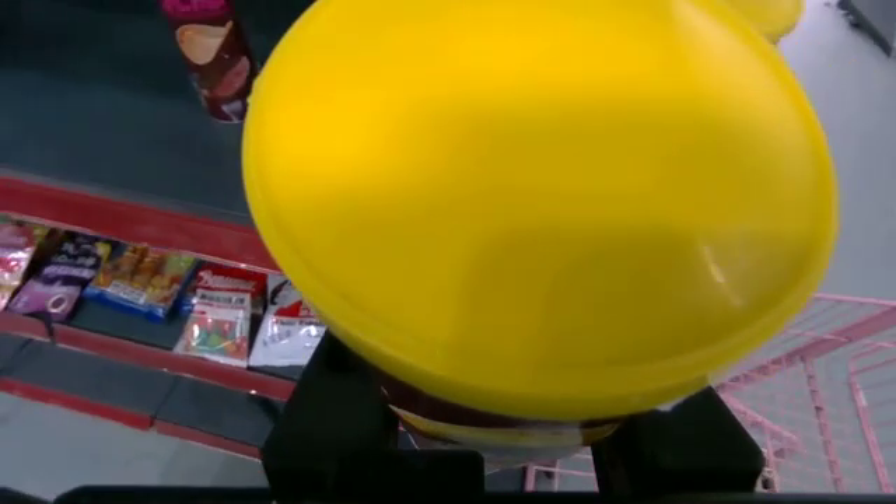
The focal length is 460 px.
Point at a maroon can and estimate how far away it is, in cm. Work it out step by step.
Position in the image: (210, 37)
Edge pixels: (189, 65), (246, 42)
Apparent size = √((246 - 189)² + (65 - 42)²) = 61 px
True size ≈ 5.4 cm
Distance = focal length × true size / apparent size = 460 × 5.4 / 61 = 40.7 cm
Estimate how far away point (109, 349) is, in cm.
78.2
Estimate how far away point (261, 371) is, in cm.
74.5
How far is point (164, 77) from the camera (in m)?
0.520
